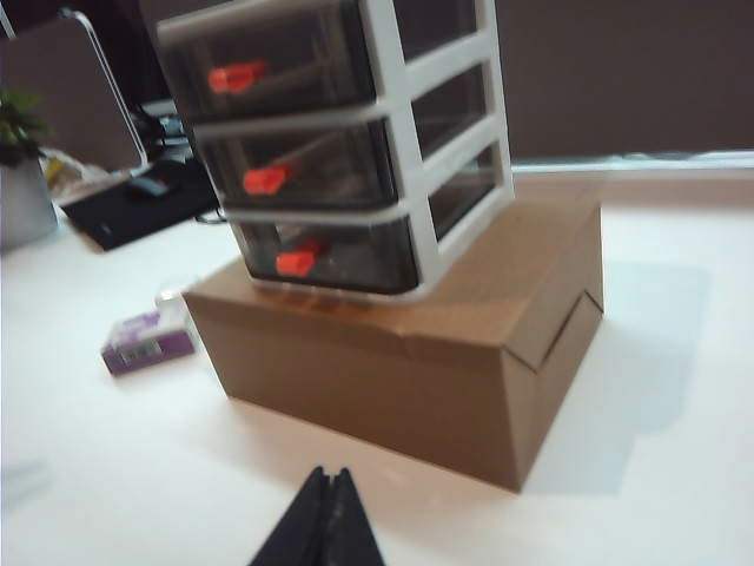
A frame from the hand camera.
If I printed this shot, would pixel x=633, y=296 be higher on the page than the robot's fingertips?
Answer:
yes
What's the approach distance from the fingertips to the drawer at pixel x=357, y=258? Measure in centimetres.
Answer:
19.6 centimetres
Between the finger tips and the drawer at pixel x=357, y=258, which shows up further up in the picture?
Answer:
the drawer at pixel x=357, y=258
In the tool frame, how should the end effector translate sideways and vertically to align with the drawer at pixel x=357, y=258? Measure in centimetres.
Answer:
1.0 centimetres to the left, 6.2 centimetres down
